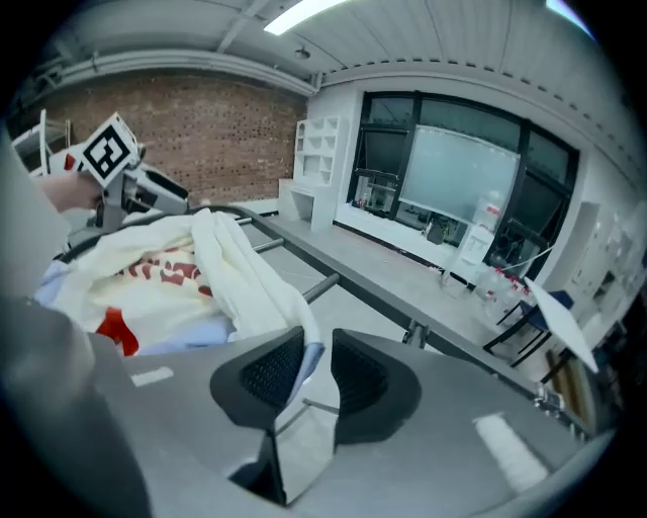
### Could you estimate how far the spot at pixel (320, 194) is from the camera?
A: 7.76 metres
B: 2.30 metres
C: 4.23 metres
B

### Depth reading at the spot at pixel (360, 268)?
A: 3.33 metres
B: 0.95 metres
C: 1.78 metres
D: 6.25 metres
C

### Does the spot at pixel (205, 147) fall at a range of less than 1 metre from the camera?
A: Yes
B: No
B

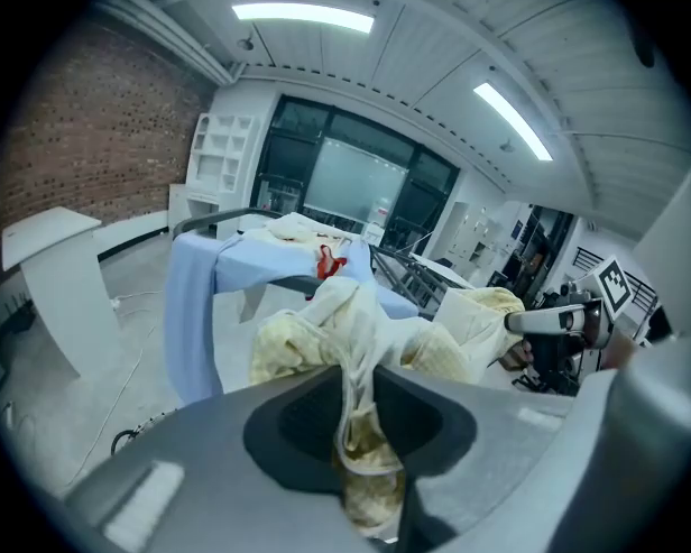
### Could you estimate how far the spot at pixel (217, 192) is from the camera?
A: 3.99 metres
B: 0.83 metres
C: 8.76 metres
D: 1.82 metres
D

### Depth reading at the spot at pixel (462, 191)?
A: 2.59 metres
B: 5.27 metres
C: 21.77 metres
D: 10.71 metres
A

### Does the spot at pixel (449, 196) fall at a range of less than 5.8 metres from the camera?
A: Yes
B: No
A

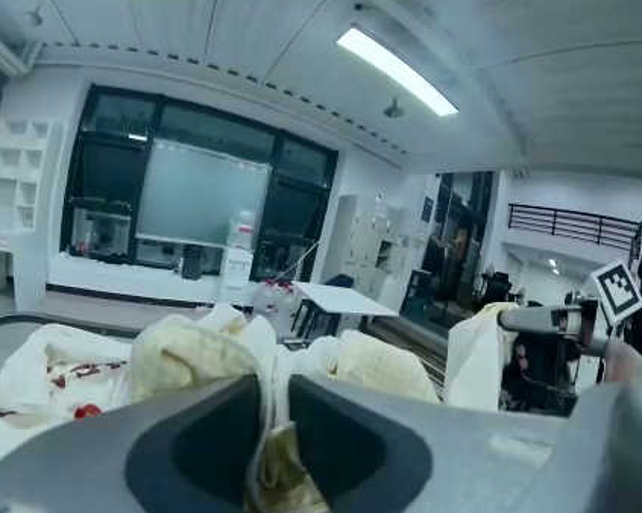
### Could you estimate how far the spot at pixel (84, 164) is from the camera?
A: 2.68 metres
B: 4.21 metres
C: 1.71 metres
C

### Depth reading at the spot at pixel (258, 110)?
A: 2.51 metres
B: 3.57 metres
A

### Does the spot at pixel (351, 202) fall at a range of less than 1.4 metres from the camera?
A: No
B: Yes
A

